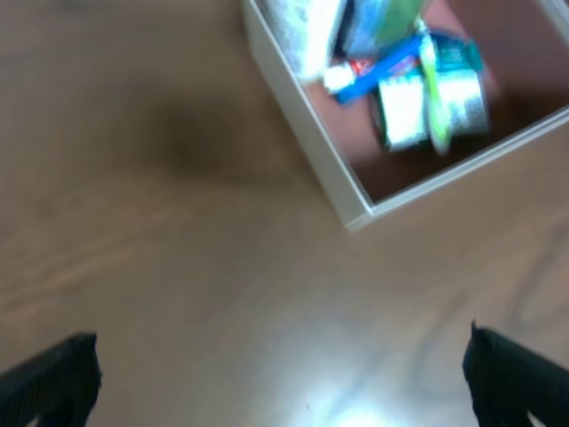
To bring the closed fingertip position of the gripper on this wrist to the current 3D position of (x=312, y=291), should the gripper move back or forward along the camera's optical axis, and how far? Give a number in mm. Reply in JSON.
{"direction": "forward", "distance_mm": 229}

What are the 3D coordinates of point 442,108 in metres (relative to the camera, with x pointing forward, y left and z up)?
(0.314, -0.128, 0.085)

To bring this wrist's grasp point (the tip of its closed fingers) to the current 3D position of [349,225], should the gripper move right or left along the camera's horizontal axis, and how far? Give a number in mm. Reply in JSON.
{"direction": "right", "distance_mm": 58}

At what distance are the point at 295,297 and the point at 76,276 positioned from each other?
0.189 metres

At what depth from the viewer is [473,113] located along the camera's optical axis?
31.7 centimetres

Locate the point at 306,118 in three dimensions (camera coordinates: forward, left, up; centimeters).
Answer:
(27.0, -1.5, 6.7)

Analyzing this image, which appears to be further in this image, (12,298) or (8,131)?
(8,131)

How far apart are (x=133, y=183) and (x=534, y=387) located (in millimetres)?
328

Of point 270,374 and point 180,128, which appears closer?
point 270,374

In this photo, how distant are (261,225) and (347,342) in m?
0.121

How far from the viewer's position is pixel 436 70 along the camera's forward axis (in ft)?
1.074

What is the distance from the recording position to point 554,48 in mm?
280

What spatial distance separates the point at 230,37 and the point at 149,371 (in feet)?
1.005

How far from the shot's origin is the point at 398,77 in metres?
0.323

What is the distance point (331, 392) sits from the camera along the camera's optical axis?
12.29 inches

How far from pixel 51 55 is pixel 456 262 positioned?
0.415 metres

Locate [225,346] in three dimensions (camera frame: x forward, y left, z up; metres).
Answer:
(0.317, 0.049, -0.110)

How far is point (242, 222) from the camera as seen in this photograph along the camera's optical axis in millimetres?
333

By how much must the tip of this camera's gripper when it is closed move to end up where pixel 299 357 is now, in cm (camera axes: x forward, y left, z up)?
(22.1, -1.6, -8.4)

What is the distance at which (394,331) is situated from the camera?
320 millimetres

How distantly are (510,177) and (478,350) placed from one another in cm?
30.6

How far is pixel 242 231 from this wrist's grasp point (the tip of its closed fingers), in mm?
240

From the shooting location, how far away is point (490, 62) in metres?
0.345

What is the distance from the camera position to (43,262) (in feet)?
1.069
